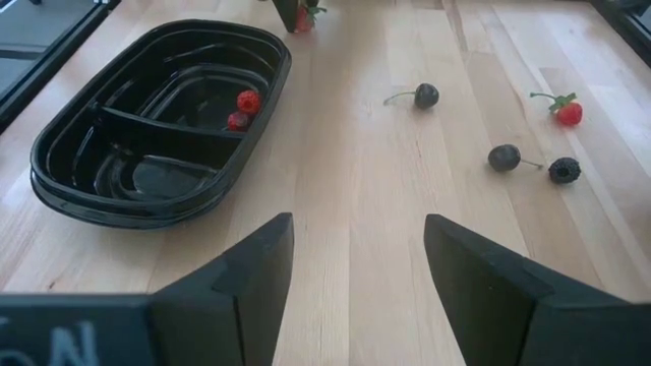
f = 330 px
Q1. In standard image coordinates, is the x value of the black two-compartment tray seen at (x=138, y=154) greater than half the image width?
A: yes
B: no
A1. B

Q2. Gripper yanks the dark berry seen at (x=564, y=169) sideways, camera view: which way does it go, right or left?
A: right
B: left
A2. B

Q3. To extend this photo's scene beyond the gripper, continuing away from the dark berry, should I add canvas on the left or right edge?
A: left
B: right
A3. A

